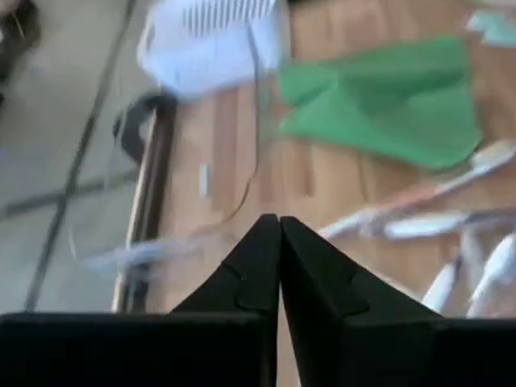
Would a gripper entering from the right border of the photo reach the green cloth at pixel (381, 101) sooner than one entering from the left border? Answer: yes
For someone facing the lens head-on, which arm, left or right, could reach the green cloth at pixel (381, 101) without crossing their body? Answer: left
